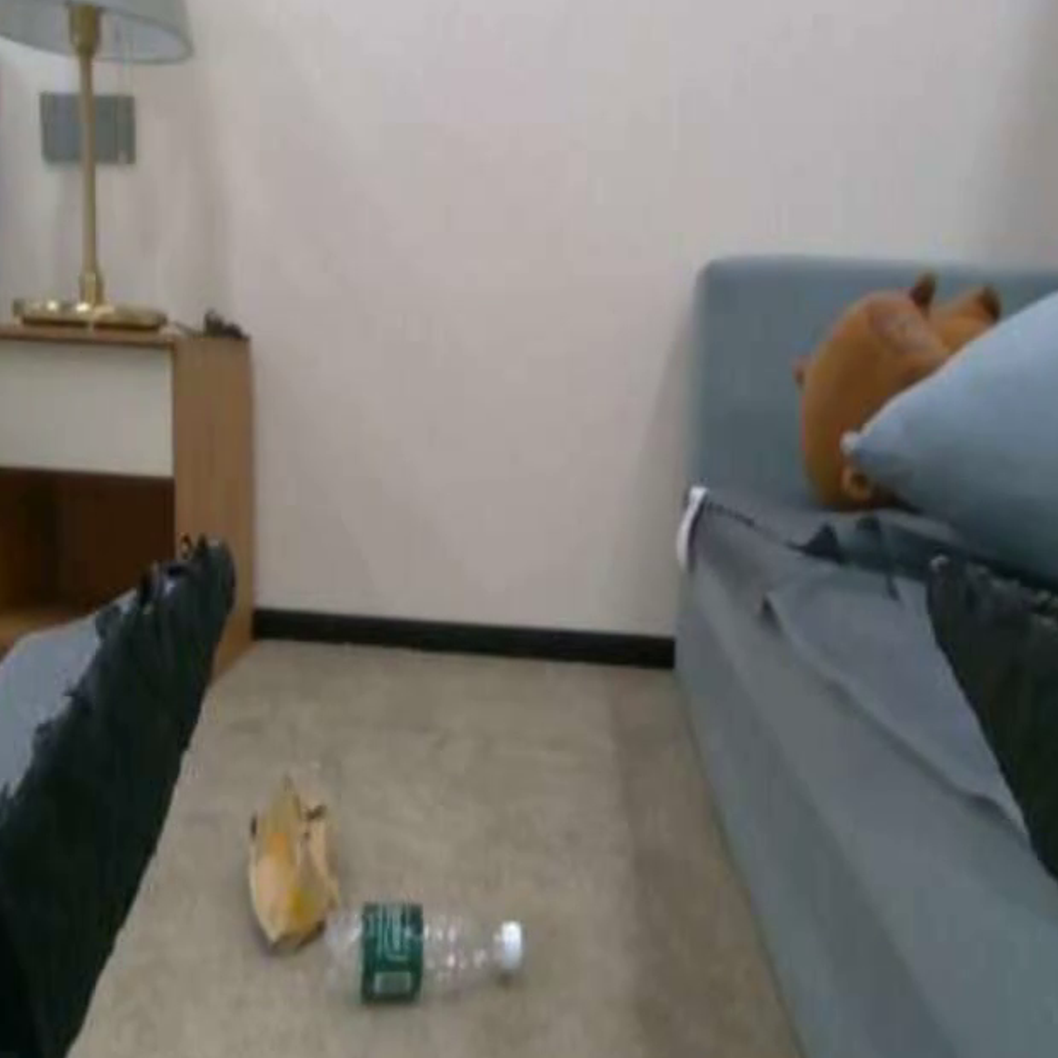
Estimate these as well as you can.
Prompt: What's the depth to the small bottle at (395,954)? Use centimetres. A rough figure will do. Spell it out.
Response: Seventy-four centimetres.

